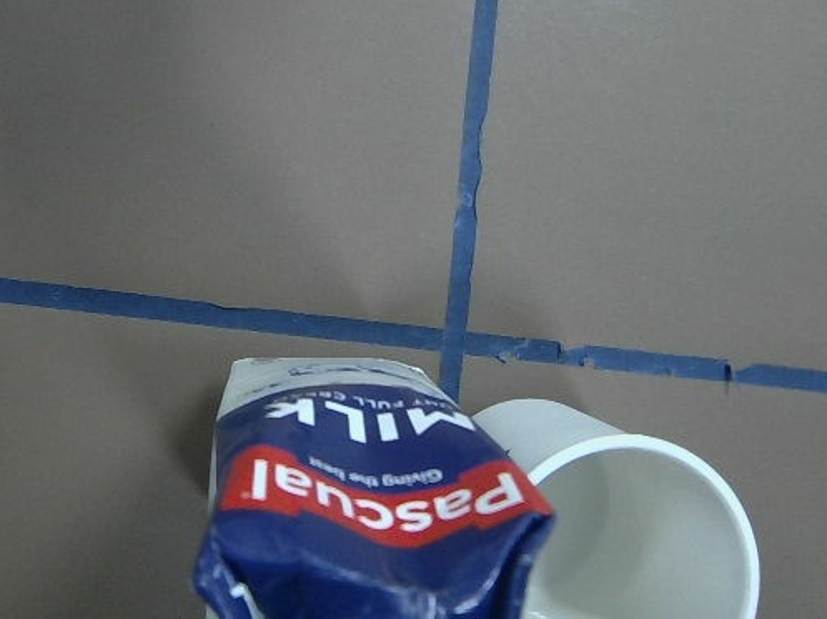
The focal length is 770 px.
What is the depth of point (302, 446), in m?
0.18
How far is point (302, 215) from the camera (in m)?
0.32
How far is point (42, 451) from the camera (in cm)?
31.0
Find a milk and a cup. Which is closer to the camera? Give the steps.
Milk: at (373, 513), depth ≈ 16.2 cm
Cup: at (633, 528), depth ≈ 30.0 cm
Depths: 16.2 < 30.0
Closer to the camera: milk
